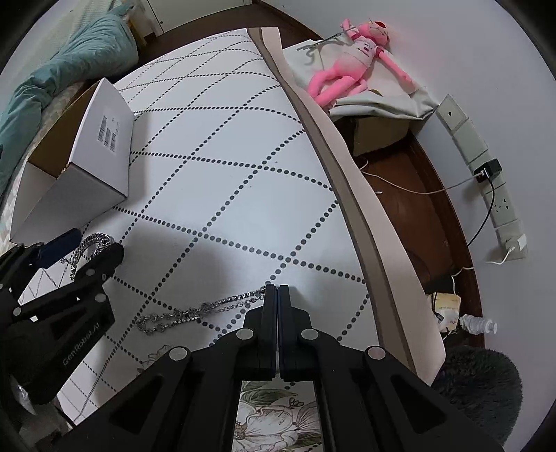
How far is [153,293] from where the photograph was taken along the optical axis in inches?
5.30

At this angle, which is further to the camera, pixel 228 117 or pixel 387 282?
pixel 228 117

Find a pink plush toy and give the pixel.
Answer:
(351, 58)

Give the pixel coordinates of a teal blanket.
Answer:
(66,52)

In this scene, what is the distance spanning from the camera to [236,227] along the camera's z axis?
0.457 feet

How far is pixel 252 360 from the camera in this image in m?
0.07

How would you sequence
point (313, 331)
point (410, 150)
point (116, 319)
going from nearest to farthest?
point (313, 331) < point (116, 319) < point (410, 150)

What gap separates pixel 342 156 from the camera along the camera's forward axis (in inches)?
6.83

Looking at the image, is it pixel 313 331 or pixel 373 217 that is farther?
pixel 373 217

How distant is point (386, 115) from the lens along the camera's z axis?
16.04 inches

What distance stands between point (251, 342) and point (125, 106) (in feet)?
0.82

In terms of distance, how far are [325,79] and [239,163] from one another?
509mm

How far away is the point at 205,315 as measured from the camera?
0.13 meters

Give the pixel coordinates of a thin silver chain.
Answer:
(195, 311)

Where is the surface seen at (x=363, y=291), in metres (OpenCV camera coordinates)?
(0.056, 0.035, 0.127)

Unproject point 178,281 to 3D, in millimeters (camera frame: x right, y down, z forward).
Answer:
(-67, 31, 135)

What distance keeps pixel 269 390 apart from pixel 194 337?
6.1 cm

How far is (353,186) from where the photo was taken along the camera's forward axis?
0.16 metres

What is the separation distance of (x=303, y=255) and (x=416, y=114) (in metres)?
0.58

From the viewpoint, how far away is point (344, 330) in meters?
0.12
